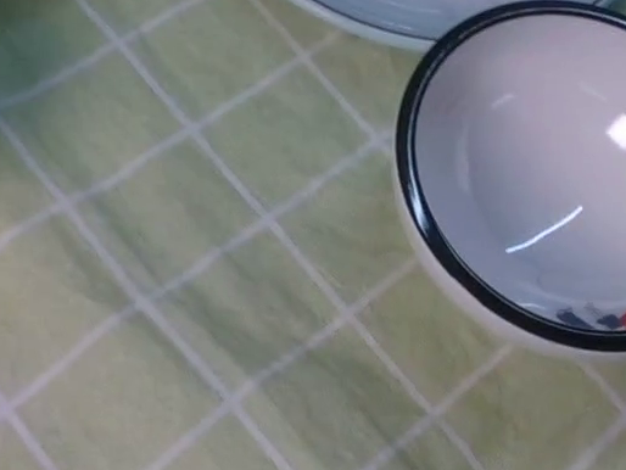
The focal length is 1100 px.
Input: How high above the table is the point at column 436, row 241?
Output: around 5.2 centimeters
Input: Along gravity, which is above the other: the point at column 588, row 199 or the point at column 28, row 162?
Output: the point at column 588, row 199
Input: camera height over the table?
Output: around 32.6 centimeters
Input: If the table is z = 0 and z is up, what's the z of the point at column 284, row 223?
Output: around 0.0 centimeters
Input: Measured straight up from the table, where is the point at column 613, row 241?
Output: around 2.2 centimeters
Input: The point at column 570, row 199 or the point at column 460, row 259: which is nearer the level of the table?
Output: the point at column 570, row 199
